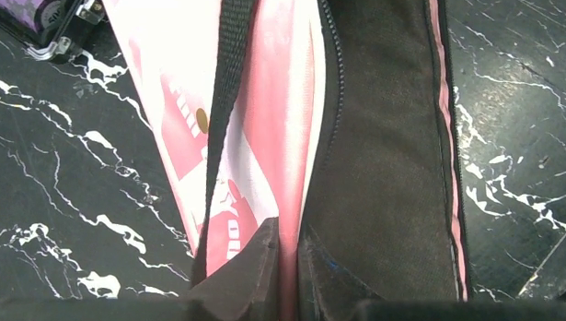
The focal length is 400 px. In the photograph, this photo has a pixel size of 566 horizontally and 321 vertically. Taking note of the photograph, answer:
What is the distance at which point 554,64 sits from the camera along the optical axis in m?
0.30

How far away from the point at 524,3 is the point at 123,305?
36.1 cm

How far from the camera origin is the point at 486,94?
0.31m

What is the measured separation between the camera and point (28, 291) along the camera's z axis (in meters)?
0.36

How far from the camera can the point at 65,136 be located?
13.96 inches

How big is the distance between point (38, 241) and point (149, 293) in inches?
4.47

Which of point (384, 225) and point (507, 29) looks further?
point (507, 29)

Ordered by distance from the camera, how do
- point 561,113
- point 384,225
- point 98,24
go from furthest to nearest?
point 98,24
point 561,113
point 384,225

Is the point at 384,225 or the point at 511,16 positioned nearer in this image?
the point at 384,225

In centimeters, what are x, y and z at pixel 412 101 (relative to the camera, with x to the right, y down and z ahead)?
(8.8, -4.0, 27.0)

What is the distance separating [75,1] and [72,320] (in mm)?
337

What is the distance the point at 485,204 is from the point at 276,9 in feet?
0.83

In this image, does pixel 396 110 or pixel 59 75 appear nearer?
pixel 396 110

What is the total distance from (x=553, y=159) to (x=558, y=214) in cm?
4.4

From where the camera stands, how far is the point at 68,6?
1.016 feet

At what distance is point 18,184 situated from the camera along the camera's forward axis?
0.36 m

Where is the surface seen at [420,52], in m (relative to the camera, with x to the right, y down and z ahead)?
(0.093, -0.073, 0.272)

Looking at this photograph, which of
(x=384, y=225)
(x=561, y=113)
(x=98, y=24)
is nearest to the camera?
(x=384, y=225)

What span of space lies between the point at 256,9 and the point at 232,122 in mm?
43

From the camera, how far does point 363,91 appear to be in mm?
265

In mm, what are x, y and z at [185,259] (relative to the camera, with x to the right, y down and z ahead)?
(-84, 86, 343)

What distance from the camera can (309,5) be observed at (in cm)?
13.0

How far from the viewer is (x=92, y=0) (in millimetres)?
310
